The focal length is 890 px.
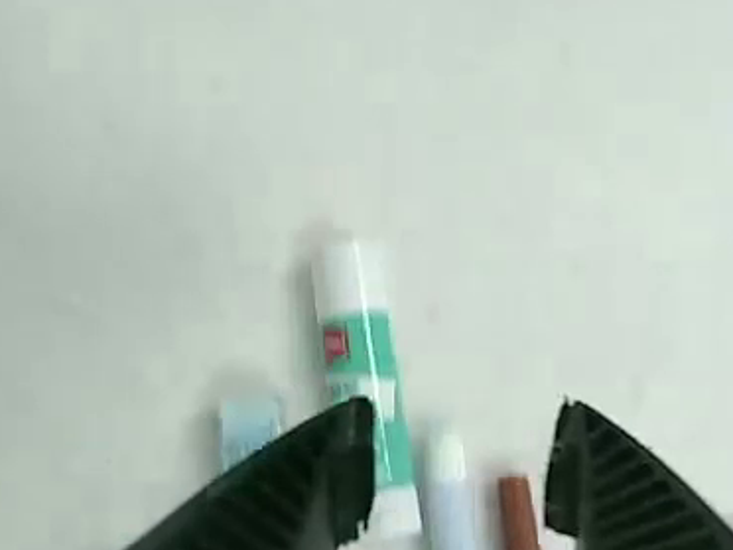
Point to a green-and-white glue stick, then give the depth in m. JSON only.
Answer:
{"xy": [359, 342], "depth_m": 0.280}

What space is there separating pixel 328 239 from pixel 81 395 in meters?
0.092

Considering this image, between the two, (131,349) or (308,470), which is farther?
(131,349)

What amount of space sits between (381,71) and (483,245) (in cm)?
7.2

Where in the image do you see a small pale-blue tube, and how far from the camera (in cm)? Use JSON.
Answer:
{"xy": [247, 426], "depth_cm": 27.6}

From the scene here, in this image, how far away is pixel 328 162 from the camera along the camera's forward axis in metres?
0.310

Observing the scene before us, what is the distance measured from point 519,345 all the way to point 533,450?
0.116 ft

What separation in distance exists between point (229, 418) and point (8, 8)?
0.503 feet

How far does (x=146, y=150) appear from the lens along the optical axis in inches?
11.93

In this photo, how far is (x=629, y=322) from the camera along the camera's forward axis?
30.4 cm

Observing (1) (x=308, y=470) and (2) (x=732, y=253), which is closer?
(1) (x=308, y=470)

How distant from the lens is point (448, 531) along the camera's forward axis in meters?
0.274

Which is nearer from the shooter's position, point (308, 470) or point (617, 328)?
point (308, 470)

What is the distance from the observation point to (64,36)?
0.305 metres

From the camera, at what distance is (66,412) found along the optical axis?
0.284 meters

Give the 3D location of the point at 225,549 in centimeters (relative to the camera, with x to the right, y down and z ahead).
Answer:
(-1.6, 3.1, 10.1)

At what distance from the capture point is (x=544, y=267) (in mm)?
308

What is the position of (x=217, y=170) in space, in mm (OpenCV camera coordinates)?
(-50, -35, 305)

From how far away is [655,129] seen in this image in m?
0.325
